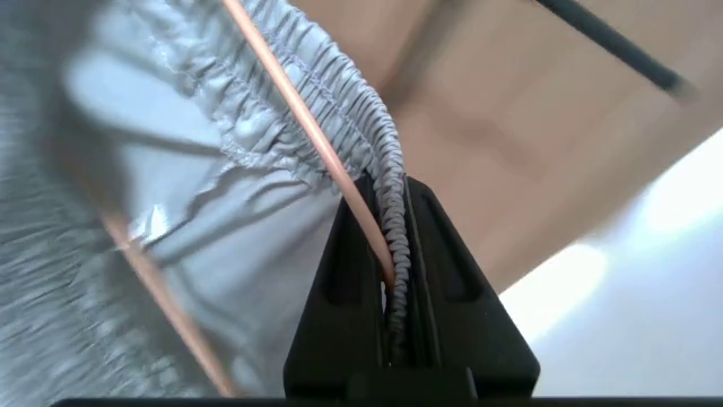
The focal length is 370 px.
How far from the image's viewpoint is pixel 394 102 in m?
0.75
